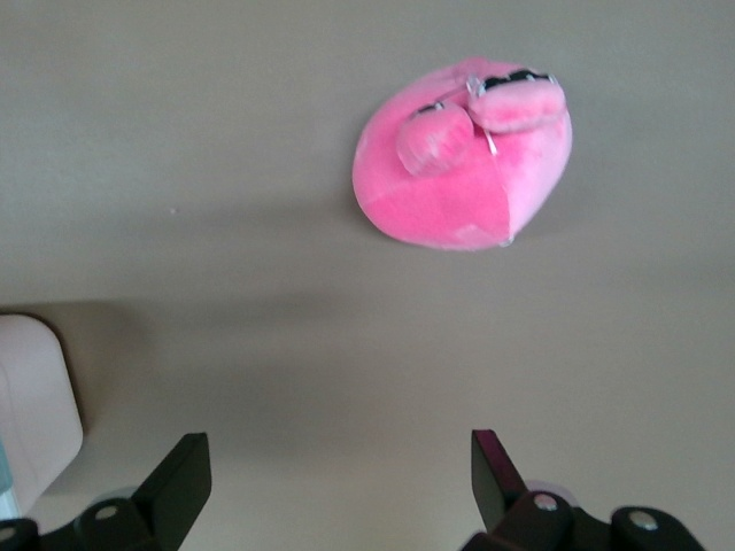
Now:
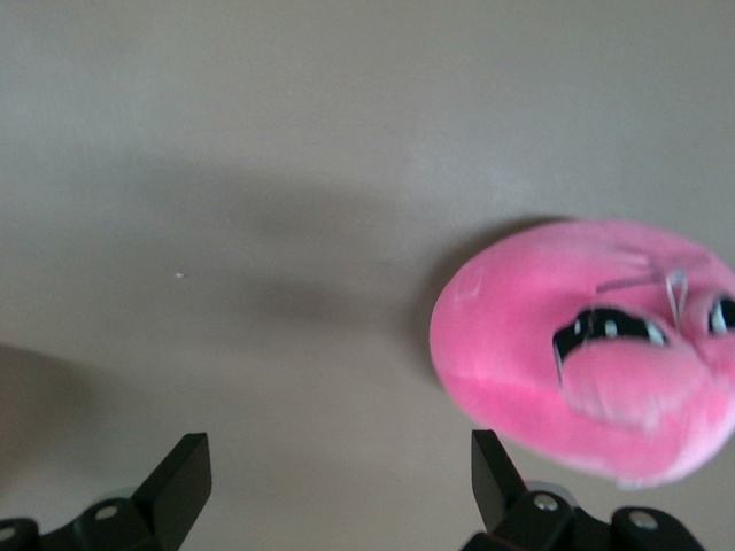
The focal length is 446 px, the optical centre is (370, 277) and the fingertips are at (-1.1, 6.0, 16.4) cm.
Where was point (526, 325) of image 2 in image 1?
[391, 143]
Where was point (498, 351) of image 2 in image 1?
[383, 171]
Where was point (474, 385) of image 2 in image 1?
[380, 203]
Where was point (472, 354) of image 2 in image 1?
[371, 182]
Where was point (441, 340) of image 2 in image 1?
[355, 185]
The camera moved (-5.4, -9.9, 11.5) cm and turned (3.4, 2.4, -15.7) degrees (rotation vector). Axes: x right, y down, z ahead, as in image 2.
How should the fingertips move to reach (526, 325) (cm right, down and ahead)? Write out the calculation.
Match in image 1: (391, 143)
Lens distortion: small
Without the rotation = (391, 143) rotated by (-3.4, -2.4, 15.7) degrees = (404, 179)
Disparity in y = 179 - 325 = -146 px
Pixels from centre = 179 - 277 = -98 px
Depth = (focal length * move down - pixels from centre * move ahead) / disparity = (446 * (-9.9) - (-98) * 11.5) / (-146) = (-4415.4 - (-1127)) / (-146) = -3288.4 / (-146) = 22.5 cm
Right of the camera = (x - centre x) * depth / focal length = (526 - 370) * 22.5 / 446 = 7.9 cm
Down from the camera = (y - centre y) * depth / focal length = (325 - 277) * 22.5 / 446 = 2.4 cm
From the fingertips = (right, down, depth) - fingertips = (7.9, 2.4, 22.5) - (-1.1, 6.0, 16.4) = (9.0, -3.6, 6.1) cm
Between the fingers? no
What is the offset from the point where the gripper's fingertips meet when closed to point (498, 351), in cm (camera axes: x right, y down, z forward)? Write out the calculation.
Match in image 1: (383, 171)
Lens distortion: small
Without the rotation = (383, 171) rotated by (-3.4, -2.4, 15.7) degrees = (389, 203)
Disparity in y = 203 - 351 = -148 px
Pixels from centre = 203 - 277 = -74 px
Depth = (focal length * move down - pixels from centre * move ahead) / disparity = (446 * (-9.9) - (-74) * 11.5) / (-148) = (-4415.4 - (-851)) / (-148) = -3564.4 / (-148) = 24.1 cm
Right of the camera = (x - centre x) * depth / focal length = (498 - 370) * 24.1 / 446 = 6.9 cm
Down from the camera = (y - centre y) * depth / focal length = (351 - 277) * 24.1 / 446 = 4.0 cm
From the fingertips = (right, down, depth) - fingertips = (6.9, 4.0, 24.1) - (-1.1, 6.0, 16.4) = (8.0, -2.0, 7.7) cm
Between the fingers? no
